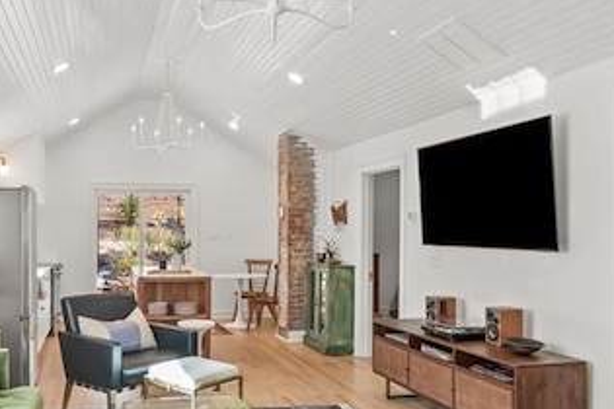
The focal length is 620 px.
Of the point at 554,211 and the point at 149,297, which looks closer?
the point at 554,211

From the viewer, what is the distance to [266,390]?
5.20 metres

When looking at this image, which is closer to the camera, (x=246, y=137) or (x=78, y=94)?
(x=78, y=94)

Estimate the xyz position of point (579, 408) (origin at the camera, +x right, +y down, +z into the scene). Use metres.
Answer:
(1.49, 1.16, 3.80)

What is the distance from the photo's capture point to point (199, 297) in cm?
705

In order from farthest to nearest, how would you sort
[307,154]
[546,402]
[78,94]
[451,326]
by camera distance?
[307,154] > [78,94] > [451,326] > [546,402]

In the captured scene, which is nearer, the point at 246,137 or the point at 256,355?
the point at 256,355

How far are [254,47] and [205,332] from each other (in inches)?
101

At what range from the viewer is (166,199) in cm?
923

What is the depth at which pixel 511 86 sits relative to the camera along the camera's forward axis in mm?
4407

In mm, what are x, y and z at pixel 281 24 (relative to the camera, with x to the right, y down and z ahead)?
(-227, -1368, 4855)

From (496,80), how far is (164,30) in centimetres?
305

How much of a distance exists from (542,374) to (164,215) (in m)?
6.51

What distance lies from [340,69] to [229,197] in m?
4.63

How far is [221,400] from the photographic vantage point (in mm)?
3353

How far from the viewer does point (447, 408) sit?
4.36 metres

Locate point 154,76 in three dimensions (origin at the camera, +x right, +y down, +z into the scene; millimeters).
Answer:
(-1994, -1656, 7901)

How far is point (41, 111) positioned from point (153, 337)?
3251mm

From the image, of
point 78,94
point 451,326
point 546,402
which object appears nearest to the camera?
point 546,402

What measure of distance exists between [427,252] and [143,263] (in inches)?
192

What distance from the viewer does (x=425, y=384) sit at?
14.8 ft

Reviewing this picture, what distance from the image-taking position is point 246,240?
377 inches

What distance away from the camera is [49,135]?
8053 millimetres
